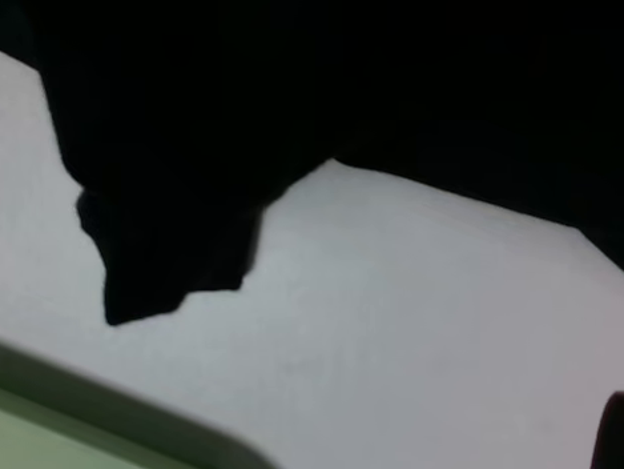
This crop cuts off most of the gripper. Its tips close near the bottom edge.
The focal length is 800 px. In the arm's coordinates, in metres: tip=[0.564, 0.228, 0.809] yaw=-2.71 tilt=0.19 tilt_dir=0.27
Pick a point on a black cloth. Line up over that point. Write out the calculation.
Black cloth: pixel (209, 71)
Spot straight below the gripper: (301, 284)
Offset right in the image ≈ -0.019 m
Offset up in the image ≈ 0.050 m
Image right, in the arm's axes = (cos(yaw), sin(yaw)) = (cos(-2.71), sin(-2.71)) = (-0.908, -0.418)
Image up, in the arm's axes = (-sin(yaw), cos(yaw)) = (0.418, -0.908)
Move = offset right × image right + offset up × image up = -0.019 × (-0.908, -0.418) + 0.050 × (0.418, -0.908) = (0.038, -0.037) m
New position = tip + move = (0.564, 0.228) + (0.038, -0.037) = (0.602, 0.191) m
Length of the move = √(0.038² + (-0.037)²) = 0.053 m
Lined up to begin with (within 0.02 m)? 0.053 ≥ 0.02, so no
